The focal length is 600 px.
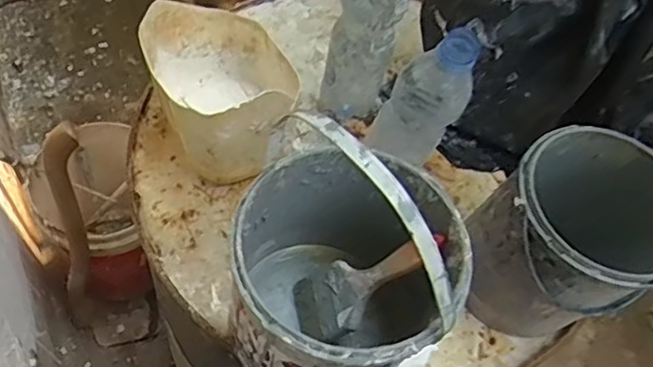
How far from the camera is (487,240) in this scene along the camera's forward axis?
24.51 inches

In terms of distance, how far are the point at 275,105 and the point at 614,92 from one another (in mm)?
402

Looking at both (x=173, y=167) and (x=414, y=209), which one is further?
(x=173, y=167)

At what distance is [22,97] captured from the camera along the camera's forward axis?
5.999ft

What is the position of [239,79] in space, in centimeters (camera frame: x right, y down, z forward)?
(-11.6, -13.5, 79.1)

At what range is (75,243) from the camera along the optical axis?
3.694ft

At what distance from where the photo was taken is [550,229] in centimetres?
53.5

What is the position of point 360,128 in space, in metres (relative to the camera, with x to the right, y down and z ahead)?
(0.038, -0.067, 0.767)

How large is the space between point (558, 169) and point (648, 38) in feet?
0.630

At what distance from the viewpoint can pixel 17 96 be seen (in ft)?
5.997

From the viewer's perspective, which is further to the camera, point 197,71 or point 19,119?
point 19,119

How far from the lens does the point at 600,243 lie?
0.661 meters

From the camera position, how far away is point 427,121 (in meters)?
0.588

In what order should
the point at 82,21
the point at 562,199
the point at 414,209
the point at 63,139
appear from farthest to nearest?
1. the point at 82,21
2. the point at 63,139
3. the point at 562,199
4. the point at 414,209

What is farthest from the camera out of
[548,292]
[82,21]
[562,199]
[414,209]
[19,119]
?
[82,21]

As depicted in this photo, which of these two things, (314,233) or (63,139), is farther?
(63,139)

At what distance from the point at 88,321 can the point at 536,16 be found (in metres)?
1.247

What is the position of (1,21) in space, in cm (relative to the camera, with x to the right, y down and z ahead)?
(-115.2, -58.2, 202.9)

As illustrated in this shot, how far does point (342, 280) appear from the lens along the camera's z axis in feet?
1.913

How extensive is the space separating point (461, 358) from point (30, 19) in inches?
78.29

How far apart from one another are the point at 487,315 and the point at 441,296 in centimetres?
28.0

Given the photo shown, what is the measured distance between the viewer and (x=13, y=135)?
173.4 centimetres

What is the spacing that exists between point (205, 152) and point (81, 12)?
1.745m
